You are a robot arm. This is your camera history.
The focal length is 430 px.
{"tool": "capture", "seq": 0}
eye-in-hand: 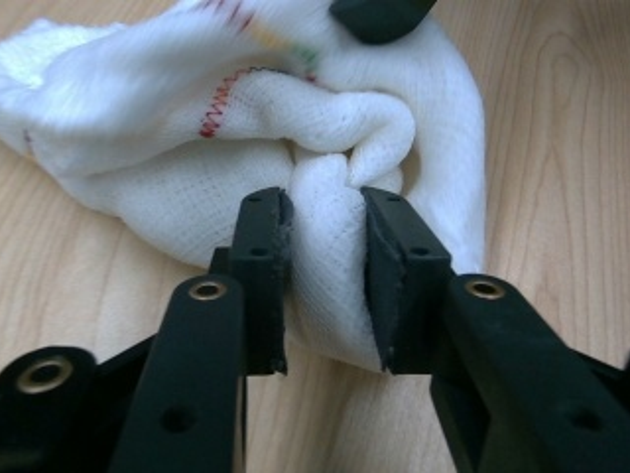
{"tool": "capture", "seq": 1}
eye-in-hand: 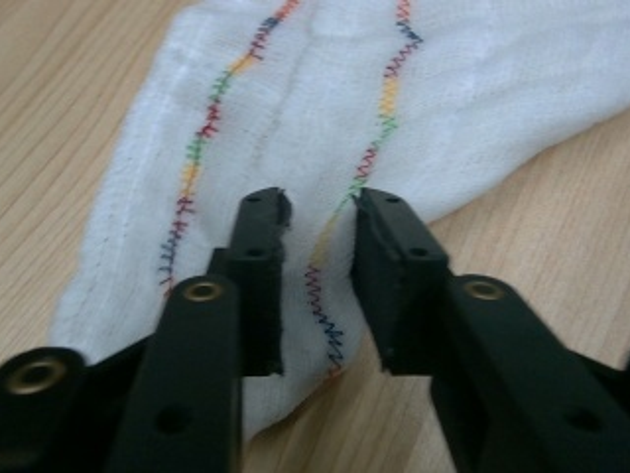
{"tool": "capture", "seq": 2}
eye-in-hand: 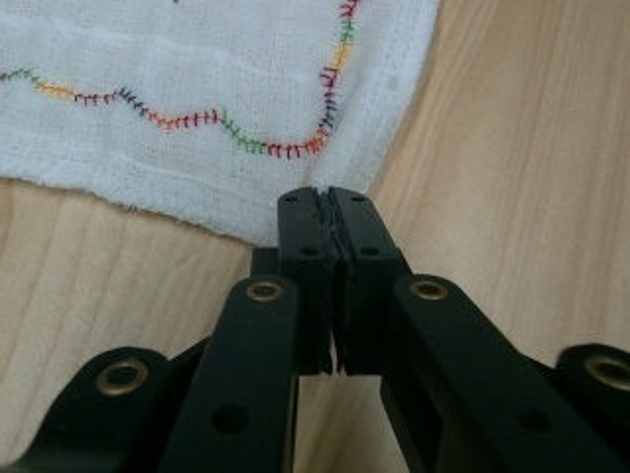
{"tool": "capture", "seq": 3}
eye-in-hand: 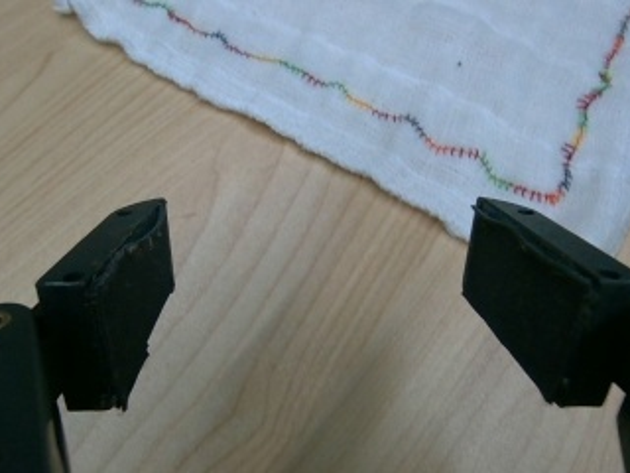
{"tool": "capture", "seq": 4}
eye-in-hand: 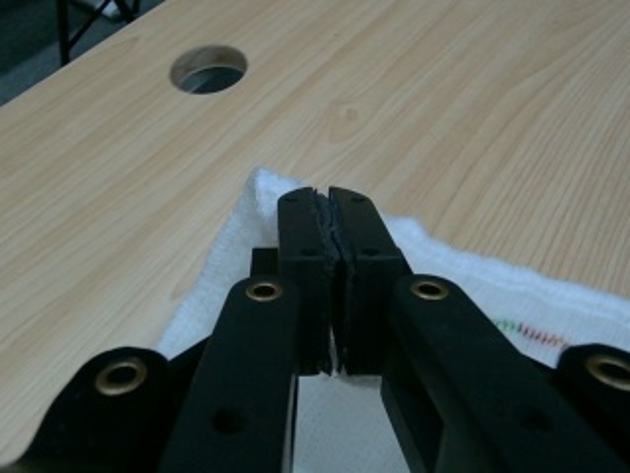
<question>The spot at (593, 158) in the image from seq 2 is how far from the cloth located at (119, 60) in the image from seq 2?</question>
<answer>Roughly 14.1 cm.</answer>
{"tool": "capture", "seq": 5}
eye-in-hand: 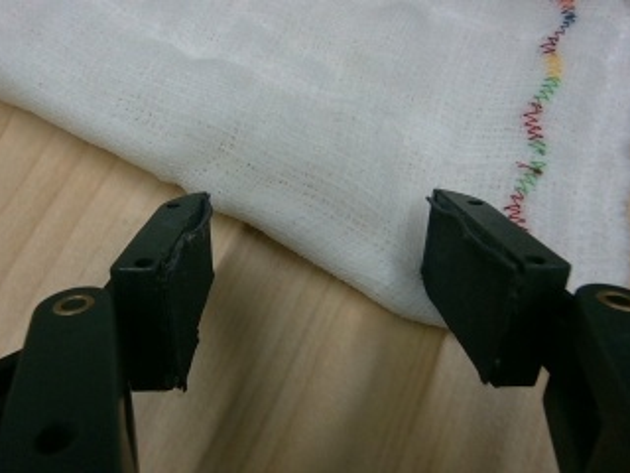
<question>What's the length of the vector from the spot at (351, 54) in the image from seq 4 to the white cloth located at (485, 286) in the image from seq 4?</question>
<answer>Roughly 17.0 cm.</answer>
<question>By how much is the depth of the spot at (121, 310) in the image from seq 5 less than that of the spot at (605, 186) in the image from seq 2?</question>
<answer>5.8 cm.</answer>
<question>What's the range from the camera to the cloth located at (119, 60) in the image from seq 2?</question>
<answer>Roughly 11.9 cm.</answer>
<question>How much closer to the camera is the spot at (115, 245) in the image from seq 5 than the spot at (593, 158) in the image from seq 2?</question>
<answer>2.1 cm.</answer>
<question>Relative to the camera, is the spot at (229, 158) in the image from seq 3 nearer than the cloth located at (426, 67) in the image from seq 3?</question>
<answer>Yes.</answer>
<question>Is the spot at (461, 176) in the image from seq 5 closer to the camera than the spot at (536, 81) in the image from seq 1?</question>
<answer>Yes.</answer>
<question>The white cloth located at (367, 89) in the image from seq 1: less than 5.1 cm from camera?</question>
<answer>No.</answer>
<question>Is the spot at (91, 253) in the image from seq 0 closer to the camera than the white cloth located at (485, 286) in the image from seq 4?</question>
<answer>Yes.</answer>
